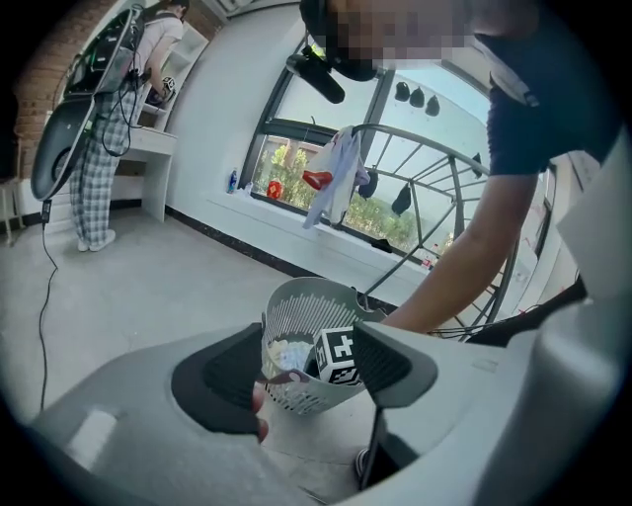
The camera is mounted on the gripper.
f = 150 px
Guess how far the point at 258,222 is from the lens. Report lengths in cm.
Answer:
Its depth is about 100.3 centimetres.
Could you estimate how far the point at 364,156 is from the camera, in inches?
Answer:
Looks like 38.9 inches.
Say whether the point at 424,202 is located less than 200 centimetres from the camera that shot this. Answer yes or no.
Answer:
yes
